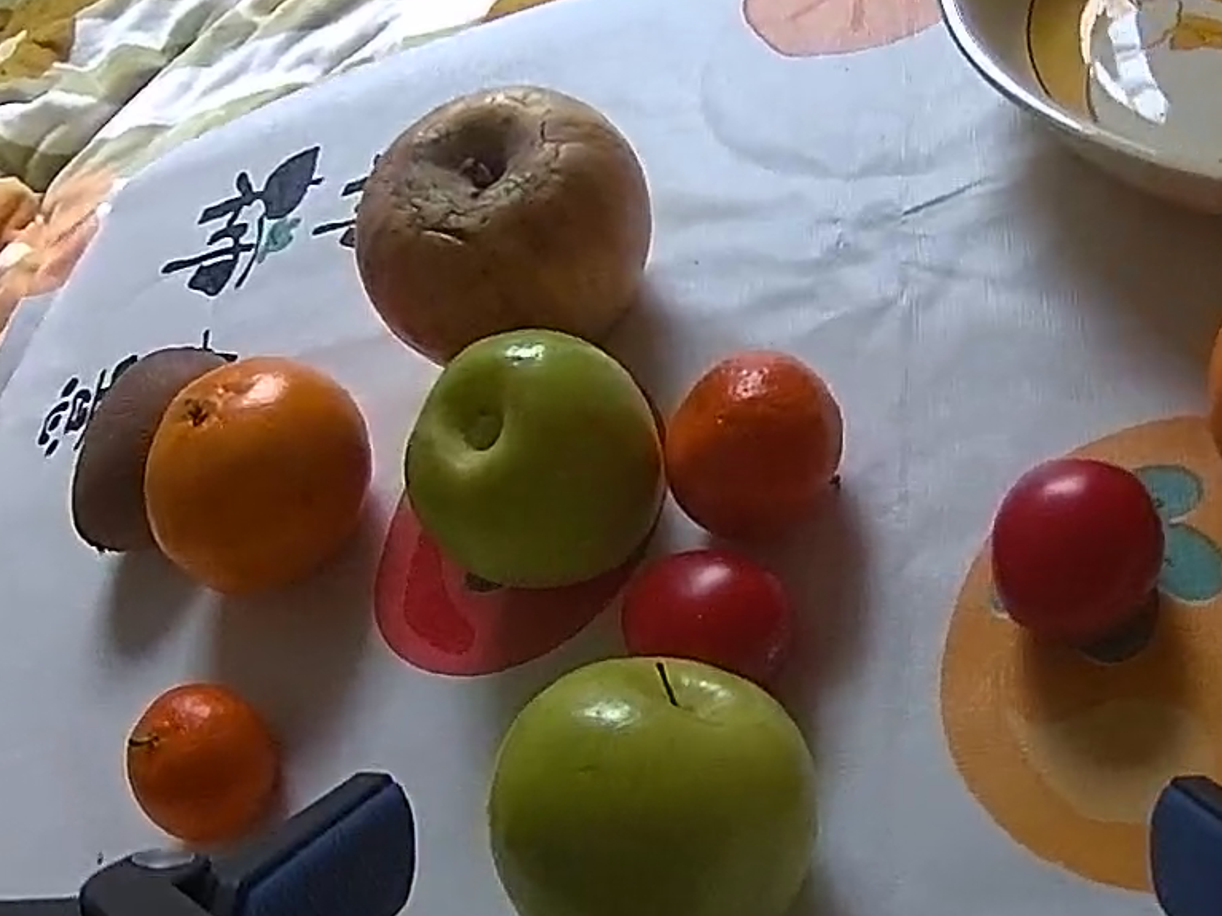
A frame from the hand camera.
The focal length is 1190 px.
<question>Packing a shelf left to right in the order shown in the photo, does the red tomato located at (1076, 524) go in after or before the reddish mandarin located at (754, 440)?</question>
<answer>after</answer>
<question>Viewing this image upside down (turned, not mirrored), which side of the reddish mandarin located at (754, 440) is the red tomato located at (1076, 524) on, left or right?</question>
<answer>left</answer>
